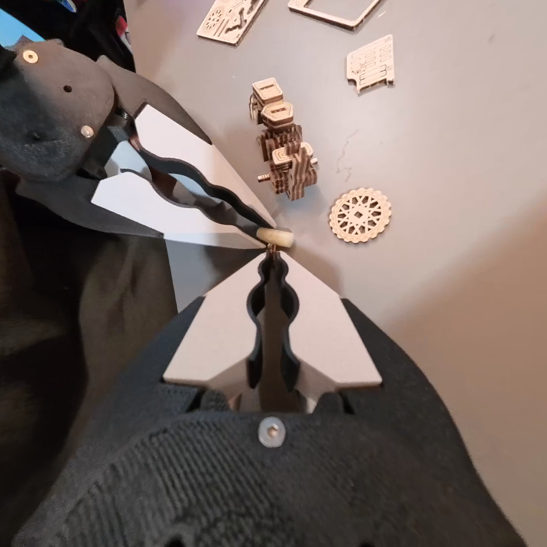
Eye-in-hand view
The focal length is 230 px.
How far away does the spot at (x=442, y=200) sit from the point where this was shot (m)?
0.117
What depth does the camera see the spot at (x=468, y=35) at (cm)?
12.9
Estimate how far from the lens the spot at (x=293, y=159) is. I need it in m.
0.124
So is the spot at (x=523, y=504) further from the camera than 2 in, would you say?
Yes.
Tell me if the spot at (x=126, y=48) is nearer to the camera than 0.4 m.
No.
